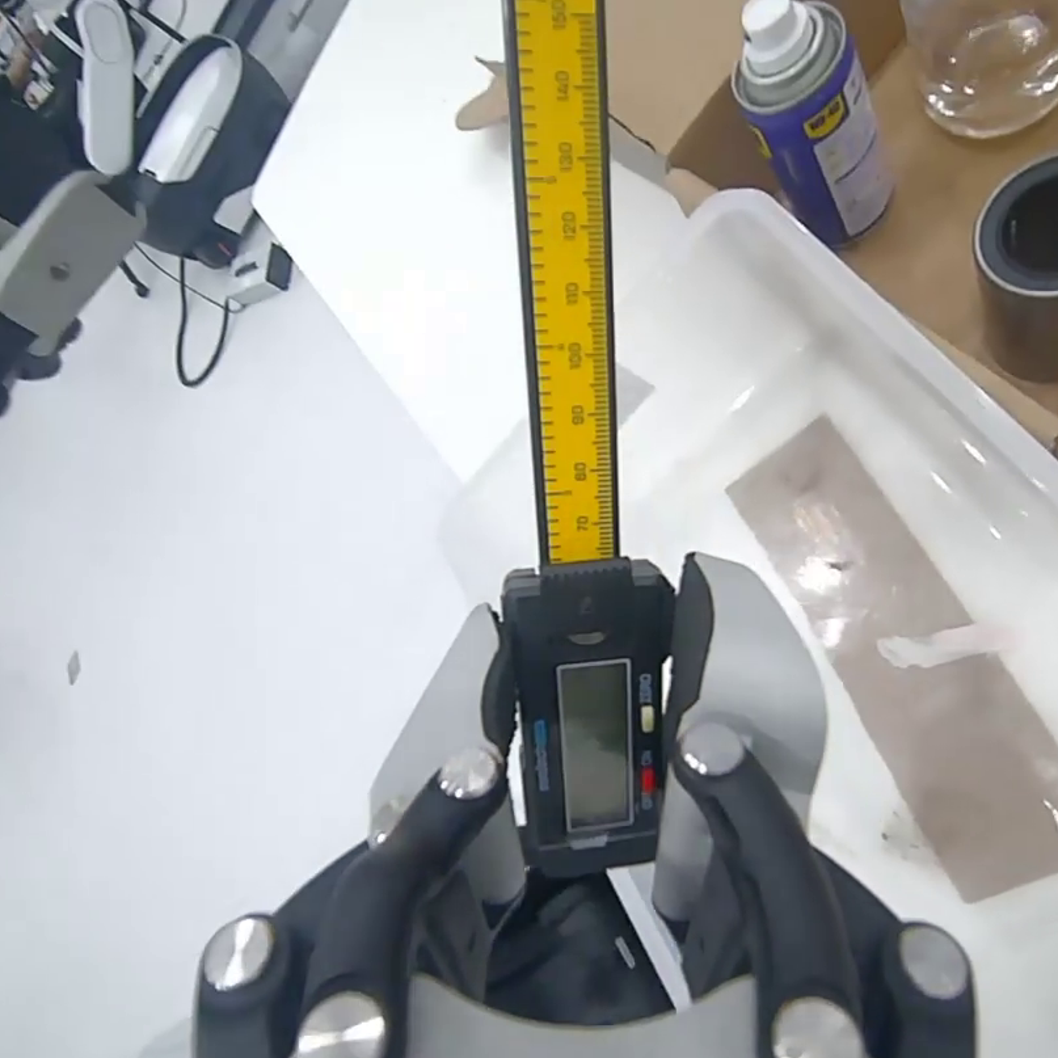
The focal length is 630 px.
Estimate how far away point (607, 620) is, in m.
0.12
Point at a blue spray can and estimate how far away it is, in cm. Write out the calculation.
Pixel: (799, 83)
Edge pixels: (756, 137), (868, 89)
Span in pixels = √((868 - 756)² + (137 - 89)²) = 122 px
Real span ≈ 4.5 cm
Depth = focal length × real span / span in pixels = 630 × 4.5 / 122 = 23.2 cm
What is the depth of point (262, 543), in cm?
194.6
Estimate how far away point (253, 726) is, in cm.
188.3
